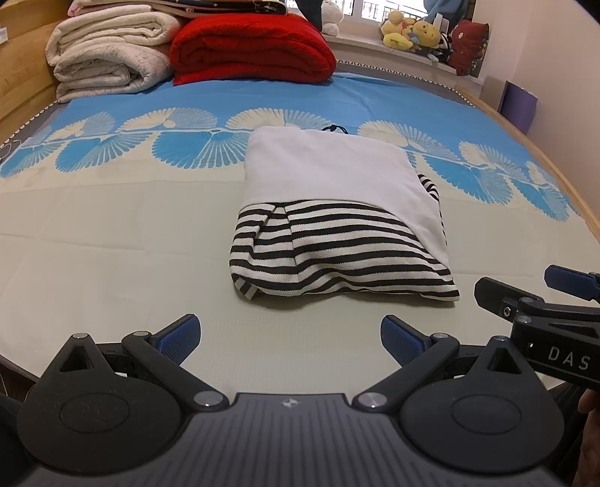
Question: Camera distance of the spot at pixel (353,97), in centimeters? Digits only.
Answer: 79.9

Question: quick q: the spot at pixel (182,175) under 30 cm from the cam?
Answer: Nope

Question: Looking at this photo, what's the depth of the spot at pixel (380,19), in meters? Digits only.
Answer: 1.570

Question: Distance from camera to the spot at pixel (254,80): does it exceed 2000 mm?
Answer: Nope

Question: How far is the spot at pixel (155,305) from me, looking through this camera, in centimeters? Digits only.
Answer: 28.5

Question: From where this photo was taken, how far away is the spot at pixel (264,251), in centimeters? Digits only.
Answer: 28.5

